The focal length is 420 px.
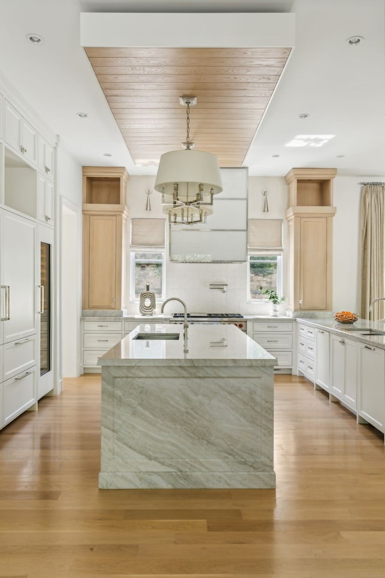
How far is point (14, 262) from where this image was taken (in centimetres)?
384

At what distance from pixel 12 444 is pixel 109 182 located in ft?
14.5

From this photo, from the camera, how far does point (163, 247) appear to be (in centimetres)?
673

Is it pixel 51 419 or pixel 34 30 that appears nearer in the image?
pixel 34 30

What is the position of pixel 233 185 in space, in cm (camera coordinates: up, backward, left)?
(153, -617, -61)

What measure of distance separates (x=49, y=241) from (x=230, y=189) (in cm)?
277

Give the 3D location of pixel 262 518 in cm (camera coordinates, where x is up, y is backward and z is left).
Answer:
(-128, -232, -39)

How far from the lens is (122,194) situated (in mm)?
6383

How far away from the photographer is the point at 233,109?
148 inches

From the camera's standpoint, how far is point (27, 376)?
4168 millimetres

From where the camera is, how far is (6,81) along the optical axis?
361cm

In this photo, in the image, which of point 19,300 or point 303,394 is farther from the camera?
point 303,394

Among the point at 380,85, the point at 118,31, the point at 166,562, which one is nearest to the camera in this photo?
the point at 166,562

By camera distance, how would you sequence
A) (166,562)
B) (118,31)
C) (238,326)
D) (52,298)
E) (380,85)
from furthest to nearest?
(238,326) → (52,298) → (380,85) → (118,31) → (166,562)

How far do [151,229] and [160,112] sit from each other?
3012mm

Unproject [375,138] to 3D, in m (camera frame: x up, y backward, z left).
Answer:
(1.81, -5.01, -2.21)

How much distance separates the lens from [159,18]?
2.73 m

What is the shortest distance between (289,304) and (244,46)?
14.5 feet

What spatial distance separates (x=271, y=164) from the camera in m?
6.07

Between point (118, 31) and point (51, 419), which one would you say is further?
point (51, 419)

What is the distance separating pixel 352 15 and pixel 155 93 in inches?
60.3

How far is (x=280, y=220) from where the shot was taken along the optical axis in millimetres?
6762

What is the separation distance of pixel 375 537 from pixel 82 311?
4.93m
